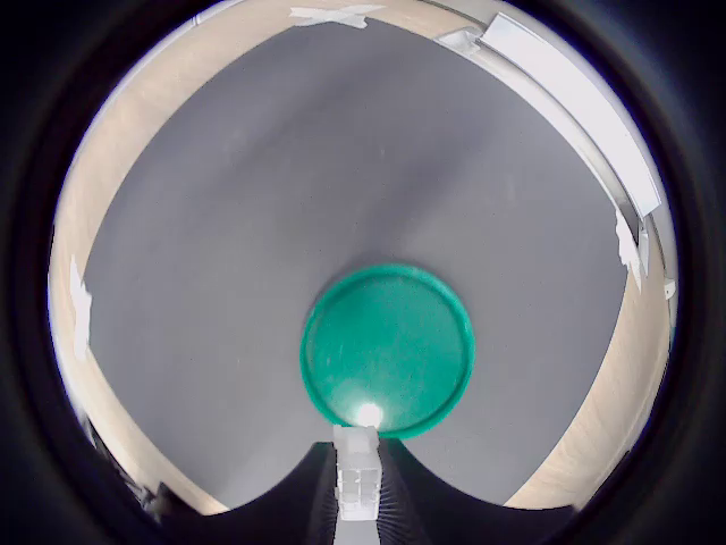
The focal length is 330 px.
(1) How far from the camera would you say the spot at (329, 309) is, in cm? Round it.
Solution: 15 centimetres
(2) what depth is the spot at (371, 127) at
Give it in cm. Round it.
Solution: 17 centimetres
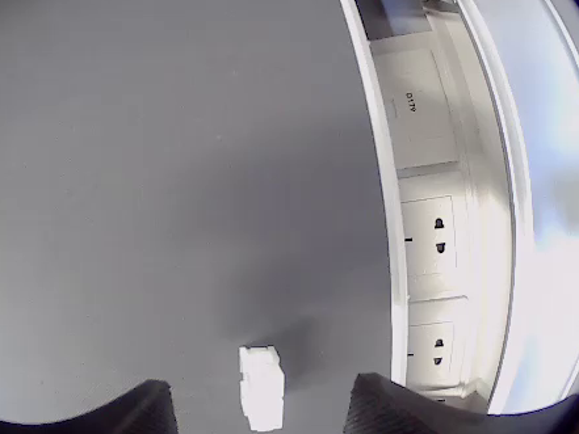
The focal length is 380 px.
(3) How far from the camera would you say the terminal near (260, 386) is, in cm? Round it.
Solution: 10 centimetres
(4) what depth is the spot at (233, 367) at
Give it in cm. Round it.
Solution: 12 centimetres
